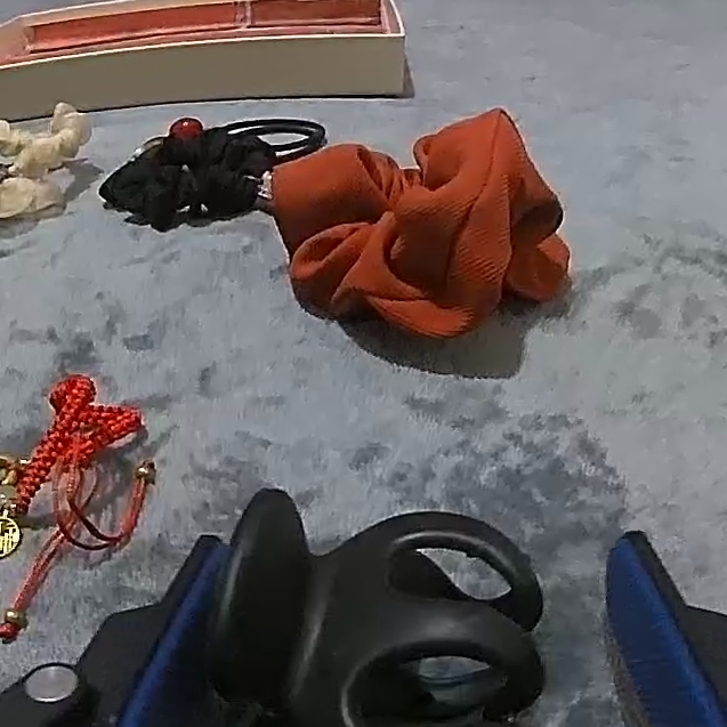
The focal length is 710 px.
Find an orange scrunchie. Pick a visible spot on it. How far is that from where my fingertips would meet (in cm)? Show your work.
Where the fingertips would meet: at (419, 565), depth ~ 12.9 cm
Orange scrunchie: at (423, 249), depth ~ 17.5 cm
Ahead = object depth - fingertip depth = 17.5 - 12.9 = 4.6 cm
Right of the fingertips ~ 0.2 cm
Down from the fingertips ~ -6.7 cm
Distance = sqrt(ahead**2 + right**2 + down**2) = sqrt(4.6**2 + 0.2**2 + (-6.7)**2) = 8.1 cm
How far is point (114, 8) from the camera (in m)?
0.514
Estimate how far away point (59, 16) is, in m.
0.509
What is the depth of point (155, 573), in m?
0.130
